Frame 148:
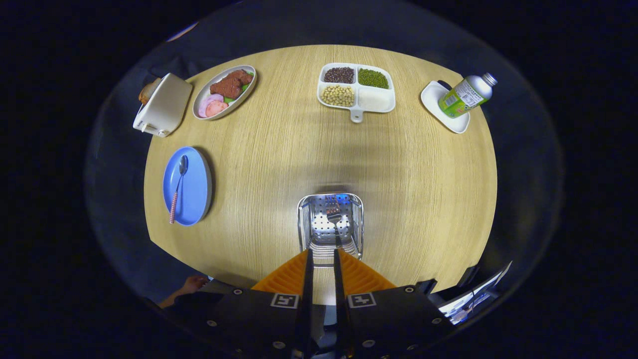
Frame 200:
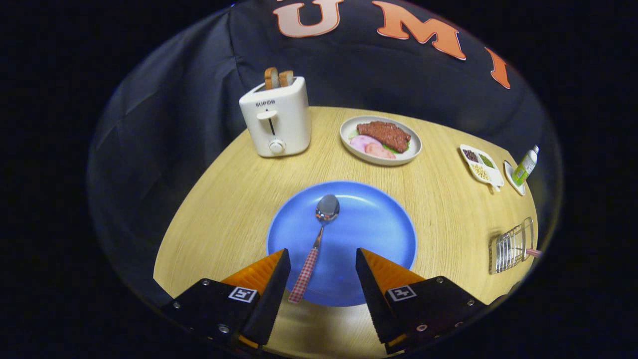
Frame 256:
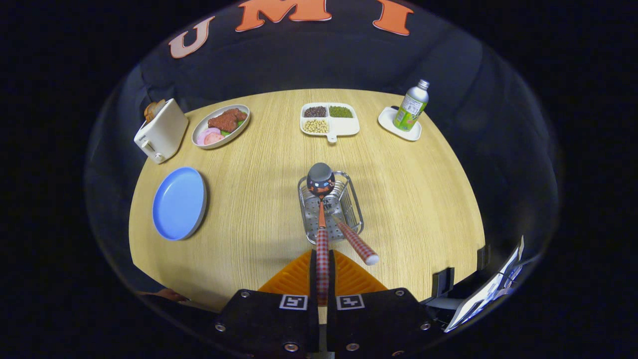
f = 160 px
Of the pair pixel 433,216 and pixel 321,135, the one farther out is pixel 321,135.
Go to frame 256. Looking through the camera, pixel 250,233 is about 278mm away.
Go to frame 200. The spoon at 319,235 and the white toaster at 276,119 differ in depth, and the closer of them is the spoon.
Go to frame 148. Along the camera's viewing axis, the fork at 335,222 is 271mm out.
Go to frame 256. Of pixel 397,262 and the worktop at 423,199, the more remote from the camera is the worktop at 423,199.
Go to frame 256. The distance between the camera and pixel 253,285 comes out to 232mm.
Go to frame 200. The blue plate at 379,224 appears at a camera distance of 235mm.
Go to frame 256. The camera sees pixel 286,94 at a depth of 489mm.
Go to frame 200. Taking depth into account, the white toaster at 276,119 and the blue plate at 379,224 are 276mm apart.
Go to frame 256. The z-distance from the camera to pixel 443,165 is 353mm.
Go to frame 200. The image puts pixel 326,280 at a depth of 185mm.
